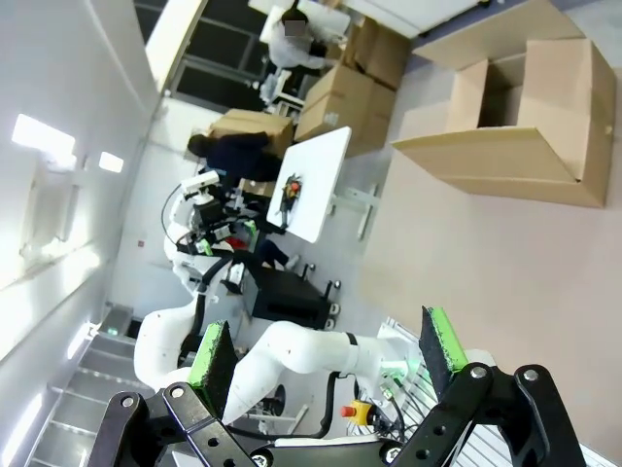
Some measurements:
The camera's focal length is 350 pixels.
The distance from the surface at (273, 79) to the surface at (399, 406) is 4.88 m.
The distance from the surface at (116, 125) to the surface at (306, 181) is 2.79 m.
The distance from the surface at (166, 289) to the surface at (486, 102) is 5.88 m.
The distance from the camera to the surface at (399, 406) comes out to 0.88 m.
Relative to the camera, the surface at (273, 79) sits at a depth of 4.79 m.
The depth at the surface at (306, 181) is 2.02 m.
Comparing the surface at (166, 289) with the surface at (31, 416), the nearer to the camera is the surface at (31, 416).
